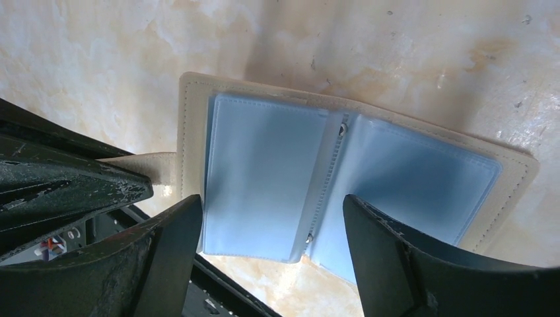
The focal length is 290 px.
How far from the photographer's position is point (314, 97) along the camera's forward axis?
0.448ft

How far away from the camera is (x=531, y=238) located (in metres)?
0.124

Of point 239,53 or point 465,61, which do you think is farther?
point 239,53

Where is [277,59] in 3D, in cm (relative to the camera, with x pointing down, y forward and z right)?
(-5.3, 15.0, -0.1)

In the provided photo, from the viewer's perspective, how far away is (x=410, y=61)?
4.84 inches

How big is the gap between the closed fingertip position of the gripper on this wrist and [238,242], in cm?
3.3

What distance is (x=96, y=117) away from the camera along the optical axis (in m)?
0.244

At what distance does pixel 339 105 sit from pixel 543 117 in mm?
79

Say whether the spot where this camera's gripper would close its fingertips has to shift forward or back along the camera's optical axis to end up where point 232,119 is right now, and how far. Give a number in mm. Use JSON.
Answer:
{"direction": "back", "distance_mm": 22}

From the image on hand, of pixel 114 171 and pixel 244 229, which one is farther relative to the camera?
pixel 244 229

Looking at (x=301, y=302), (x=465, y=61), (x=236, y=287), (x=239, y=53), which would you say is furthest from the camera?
(x=236, y=287)

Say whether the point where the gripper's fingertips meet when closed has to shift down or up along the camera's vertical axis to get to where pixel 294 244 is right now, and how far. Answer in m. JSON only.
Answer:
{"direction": "down", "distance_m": 0.027}

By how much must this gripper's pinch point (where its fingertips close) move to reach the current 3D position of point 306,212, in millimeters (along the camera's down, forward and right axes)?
(8, 4, 18)

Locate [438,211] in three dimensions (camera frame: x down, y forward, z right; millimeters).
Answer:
(24, 132, 74)

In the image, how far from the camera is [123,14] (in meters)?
0.190

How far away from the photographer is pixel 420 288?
70 mm

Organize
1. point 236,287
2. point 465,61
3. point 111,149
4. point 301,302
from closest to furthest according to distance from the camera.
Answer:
point 465,61 < point 111,149 < point 301,302 < point 236,287

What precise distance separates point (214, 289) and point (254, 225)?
0.132 metres

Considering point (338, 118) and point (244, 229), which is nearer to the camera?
point (338, 118)

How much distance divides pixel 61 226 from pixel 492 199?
0.647ft

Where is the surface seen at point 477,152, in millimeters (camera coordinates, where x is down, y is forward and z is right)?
(-4, 122, 85)

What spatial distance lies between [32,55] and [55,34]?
0.051 meters

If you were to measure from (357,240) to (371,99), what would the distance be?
66 millimetres

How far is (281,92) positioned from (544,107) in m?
0.103

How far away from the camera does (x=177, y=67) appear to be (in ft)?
0.602

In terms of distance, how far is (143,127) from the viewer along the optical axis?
0.219m

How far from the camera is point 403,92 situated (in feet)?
0.420
